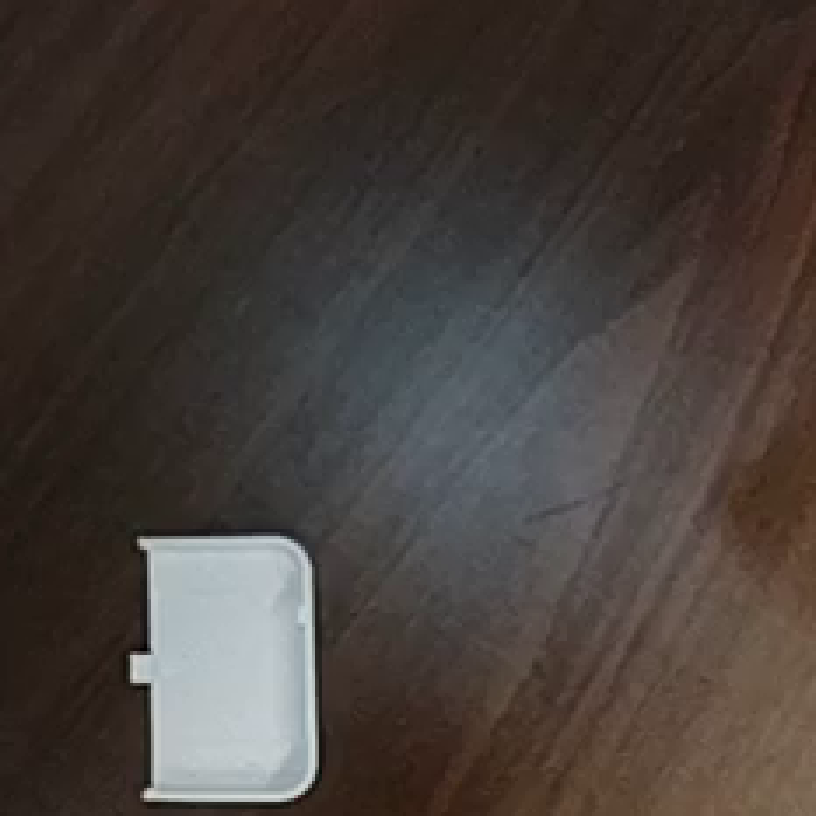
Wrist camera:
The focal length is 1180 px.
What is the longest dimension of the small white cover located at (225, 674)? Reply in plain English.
Measured end to end, the small white cover located at (225, 674) is approximately 2in.

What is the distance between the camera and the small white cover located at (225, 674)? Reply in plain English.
The small white cover located at (225, 674) has a depth from the camera of 9in.

